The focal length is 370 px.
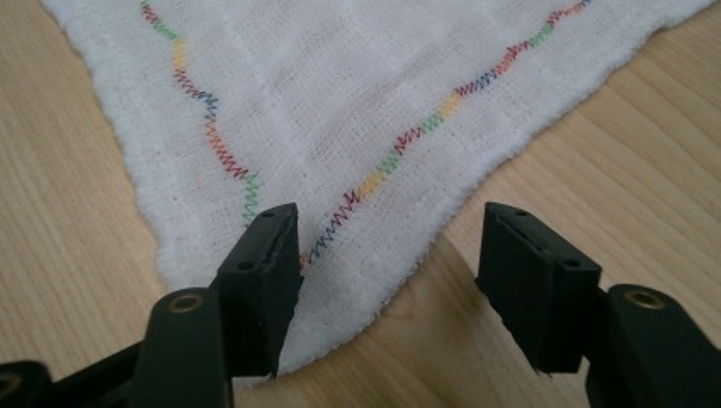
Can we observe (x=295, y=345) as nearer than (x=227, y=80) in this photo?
Yes

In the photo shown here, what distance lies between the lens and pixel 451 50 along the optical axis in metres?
0.145

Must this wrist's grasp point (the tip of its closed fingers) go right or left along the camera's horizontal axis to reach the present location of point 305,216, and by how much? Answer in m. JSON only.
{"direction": "left", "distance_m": 0.026}

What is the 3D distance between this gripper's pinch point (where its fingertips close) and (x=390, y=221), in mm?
6

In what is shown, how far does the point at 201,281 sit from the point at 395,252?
0.190 ft

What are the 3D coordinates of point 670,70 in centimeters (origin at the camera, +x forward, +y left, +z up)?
(14.6, -12.4, 5.4)

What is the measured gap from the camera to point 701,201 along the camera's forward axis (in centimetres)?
12.4

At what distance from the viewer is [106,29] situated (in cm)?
14.3

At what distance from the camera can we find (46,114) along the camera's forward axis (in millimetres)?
127

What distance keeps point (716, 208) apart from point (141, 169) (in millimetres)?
193

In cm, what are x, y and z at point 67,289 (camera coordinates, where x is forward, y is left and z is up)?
(10.6, 8.4, -2.4)

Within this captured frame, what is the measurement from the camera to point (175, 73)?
136 millimetres

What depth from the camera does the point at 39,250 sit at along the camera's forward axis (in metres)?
0.109

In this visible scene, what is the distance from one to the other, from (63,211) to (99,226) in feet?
0.043

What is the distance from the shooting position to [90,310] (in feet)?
0.340

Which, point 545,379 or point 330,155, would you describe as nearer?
point 545,379

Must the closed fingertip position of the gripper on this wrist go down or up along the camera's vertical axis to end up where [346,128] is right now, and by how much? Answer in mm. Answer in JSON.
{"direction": "up", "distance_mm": 35}

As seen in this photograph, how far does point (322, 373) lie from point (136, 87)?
0.387 ft

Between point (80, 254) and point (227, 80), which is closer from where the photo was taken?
point (80, 254)

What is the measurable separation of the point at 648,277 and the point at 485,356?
0.059 m

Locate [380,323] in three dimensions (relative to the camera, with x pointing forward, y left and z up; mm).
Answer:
(106, -6, -34)

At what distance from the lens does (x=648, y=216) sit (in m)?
0.122

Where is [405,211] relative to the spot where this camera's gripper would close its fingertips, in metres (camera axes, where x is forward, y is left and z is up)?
(0.006, -0.006, 0.006)

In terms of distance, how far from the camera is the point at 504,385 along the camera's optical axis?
0.331 feet

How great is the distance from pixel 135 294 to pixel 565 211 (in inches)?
5.34
